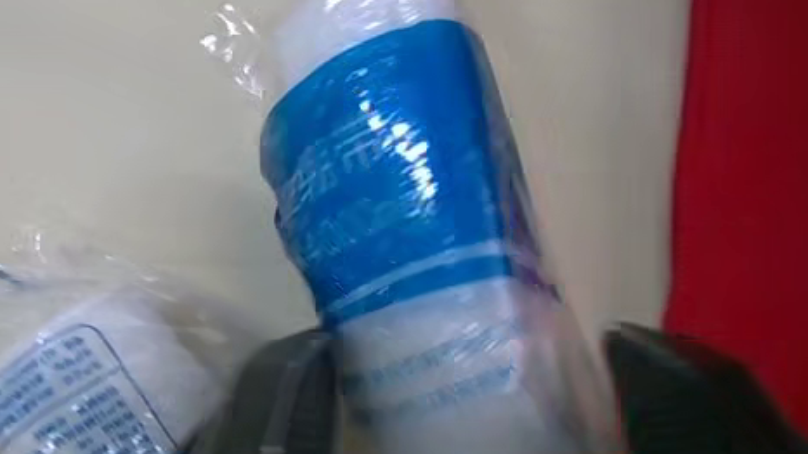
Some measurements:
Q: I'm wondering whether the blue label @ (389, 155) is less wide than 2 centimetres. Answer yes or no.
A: no
